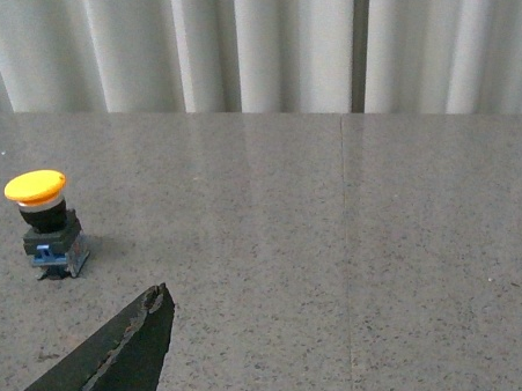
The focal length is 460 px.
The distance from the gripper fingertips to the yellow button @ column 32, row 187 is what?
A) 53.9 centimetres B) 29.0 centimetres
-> B)
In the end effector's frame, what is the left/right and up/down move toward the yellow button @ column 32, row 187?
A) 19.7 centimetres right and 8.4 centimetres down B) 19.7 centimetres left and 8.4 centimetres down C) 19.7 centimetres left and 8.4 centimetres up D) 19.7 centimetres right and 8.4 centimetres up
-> B)
